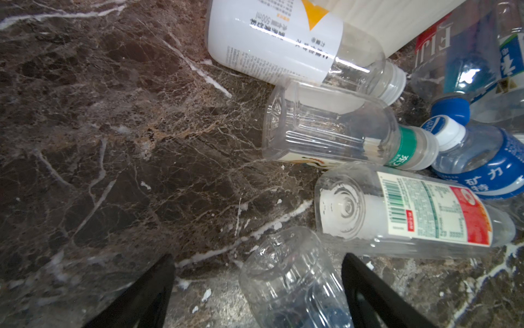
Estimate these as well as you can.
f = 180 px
> A gripper sweeps horizontally across the image from the right edge to the left edge. Which does it pass first, the white bottle at (x=270, y=39) or the blue-labelled bottle at (x=457, y=56)?
Options: the white bottle | the blue-labelled bottle
the blue-labelled bottle
> Would a stick that only spans the distance from the camera to the blue-labelled bottle at (x=457, y=56) be long enough to touch the white-labelled bottle at (x=386, y=211) from the camera?
Options: no | yes
yes
> If a photographer sorted just the white-labelled bottle at (x=386, y=211) and the blue-labelled bottle at (x=457, y=56) into near and far layers, would the white-labelled bottle at (x=386, y=211) go in the foreground or the background?
Options: the foreground | the background
the foreground
> Should I advise someone starting from the white bottle at (x=270, y=39) to search to the right in the image for the blue-labelled bottle at (x=457, y=56)?
Options: no | yes
yes
